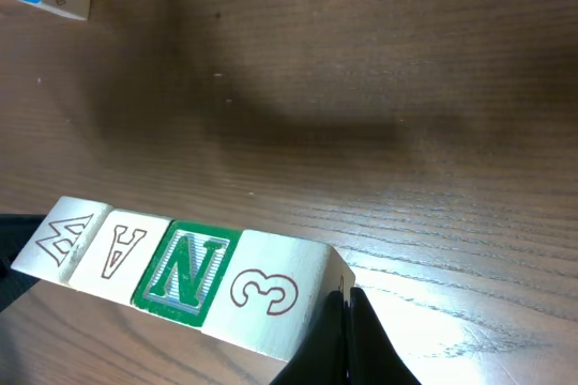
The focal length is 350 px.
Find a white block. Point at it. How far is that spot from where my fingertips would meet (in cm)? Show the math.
Where the fingertips would meet: at (336, 318), depth ≈ 9.5 cm
White block: at (116, 261), depth ≈ 10.7 cm
Ahead = object depth - fingertip depth = 10.7 - 9.5 = 1.2 cm
Right of the fingertips ≈ -6.9 cm
Down from the fingertips ≈ -1.3 cm
Straight-line distance = sqrt(ahead^2 + right^2 + down^2) = sqrt(1.2^2 + (-6.9)^2 + (-1.3)^2) = 7.1 cm
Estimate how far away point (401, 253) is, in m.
0.182
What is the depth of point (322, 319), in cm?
7.4
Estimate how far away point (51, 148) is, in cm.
27.1
